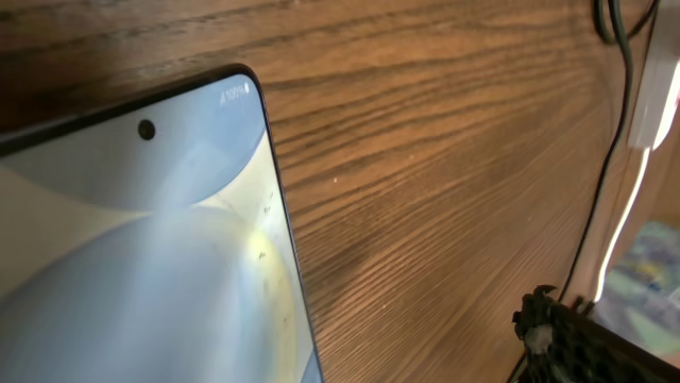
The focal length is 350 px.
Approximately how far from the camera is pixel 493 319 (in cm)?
27.0

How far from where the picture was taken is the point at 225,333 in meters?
0.100

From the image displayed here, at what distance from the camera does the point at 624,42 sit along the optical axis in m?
0.263

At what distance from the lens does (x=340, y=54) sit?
4.22 inches

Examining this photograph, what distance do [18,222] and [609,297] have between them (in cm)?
109.7

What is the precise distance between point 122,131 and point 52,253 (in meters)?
0.027

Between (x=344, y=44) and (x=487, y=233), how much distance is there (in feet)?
0.516

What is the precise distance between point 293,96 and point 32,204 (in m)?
0.065

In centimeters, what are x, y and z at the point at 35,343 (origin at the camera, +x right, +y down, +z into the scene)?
(-6.1, 3.0, 6.8)

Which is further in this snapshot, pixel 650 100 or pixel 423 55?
pixel 650 100

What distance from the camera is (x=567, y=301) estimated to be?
1.404 feet

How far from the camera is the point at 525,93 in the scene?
7.63 inches

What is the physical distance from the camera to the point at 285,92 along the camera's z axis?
0.099 meters

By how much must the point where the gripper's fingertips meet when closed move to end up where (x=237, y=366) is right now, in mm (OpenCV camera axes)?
(-31, 20, 11)

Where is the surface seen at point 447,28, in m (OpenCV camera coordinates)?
(0.042, -0.065, 0.136)

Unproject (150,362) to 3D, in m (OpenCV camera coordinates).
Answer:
(-0.045, 0.040, 0.081)

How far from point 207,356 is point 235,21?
0.090 metres

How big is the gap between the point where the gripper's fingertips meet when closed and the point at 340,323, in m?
0.056

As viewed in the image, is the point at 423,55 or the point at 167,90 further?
the point at 423,55

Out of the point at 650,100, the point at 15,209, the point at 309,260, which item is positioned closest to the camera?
the point at 15,209

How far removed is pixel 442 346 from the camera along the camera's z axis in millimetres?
221

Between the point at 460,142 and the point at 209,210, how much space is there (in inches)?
4.83

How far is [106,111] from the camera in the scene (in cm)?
7.1

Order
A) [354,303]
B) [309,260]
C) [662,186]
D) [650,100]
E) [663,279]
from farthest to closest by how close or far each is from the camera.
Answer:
[663,279], [662,186], [650,100], [354,303], [309,260]

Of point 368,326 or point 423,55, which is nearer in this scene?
point 423,55

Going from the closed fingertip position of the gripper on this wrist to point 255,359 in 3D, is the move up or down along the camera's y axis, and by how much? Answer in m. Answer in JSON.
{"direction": "down", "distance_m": 0.020}

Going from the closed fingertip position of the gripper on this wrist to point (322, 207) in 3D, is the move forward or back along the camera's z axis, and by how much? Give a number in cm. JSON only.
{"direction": "forward", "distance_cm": 2.6}
